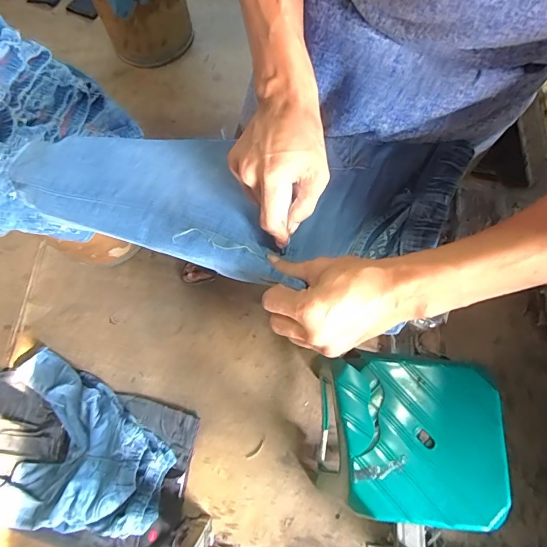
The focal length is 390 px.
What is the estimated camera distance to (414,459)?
0.739 metres

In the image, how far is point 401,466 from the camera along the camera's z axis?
28.97 inches

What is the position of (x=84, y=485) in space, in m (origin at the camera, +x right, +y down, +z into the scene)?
(-0.519, 0.578, 1.077)

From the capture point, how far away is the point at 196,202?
421 millimetres

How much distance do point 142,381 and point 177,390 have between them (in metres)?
0.123

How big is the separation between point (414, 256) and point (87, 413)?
1147 mm

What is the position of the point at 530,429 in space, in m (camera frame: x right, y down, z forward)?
(0.739, 0.446, 1.160)

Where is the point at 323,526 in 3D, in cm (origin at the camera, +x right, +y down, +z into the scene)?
(13.8, 70.1, 111.7)

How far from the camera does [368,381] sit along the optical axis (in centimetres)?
78.4

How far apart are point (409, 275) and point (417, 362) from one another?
52.0 cm

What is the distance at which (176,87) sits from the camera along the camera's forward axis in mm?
1661

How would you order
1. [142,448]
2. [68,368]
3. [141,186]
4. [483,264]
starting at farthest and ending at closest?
[68,368] → [142,448] → [141,186] → [483,264]

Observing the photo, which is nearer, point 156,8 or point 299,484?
point 299,484

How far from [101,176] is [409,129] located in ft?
1.142

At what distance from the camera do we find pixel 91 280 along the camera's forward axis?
1406 millimetres

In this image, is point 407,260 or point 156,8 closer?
point 407,260

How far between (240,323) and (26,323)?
29.66 inches

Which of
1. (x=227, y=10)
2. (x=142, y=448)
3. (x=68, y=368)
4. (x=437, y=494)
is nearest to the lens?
(x=437, y=494)

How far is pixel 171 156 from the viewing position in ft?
1.487

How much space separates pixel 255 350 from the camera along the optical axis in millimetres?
1281

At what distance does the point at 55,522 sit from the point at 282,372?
0.750 metres

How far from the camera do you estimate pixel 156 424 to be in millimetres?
1210

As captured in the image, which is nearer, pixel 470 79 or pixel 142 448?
pixel 470 79
